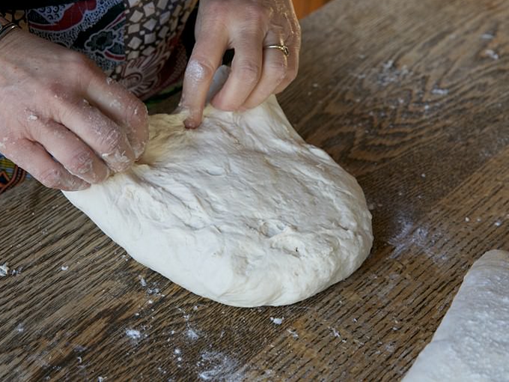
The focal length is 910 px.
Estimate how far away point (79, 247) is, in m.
0.756
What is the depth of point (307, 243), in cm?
68.7
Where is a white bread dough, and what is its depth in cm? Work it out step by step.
Location: (235, 208)
Opposite edges: (64, 192), (370, 231)
Apparent span = sqrt((370 - 64)**2 + (231 - 192)**2) = 308 px
Actual span ~ 23.9 cm
Distance from the camera = focal length * actual span / apparent span = 910 * 23.9 / 308 = 70.6 cm
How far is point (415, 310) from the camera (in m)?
0.698
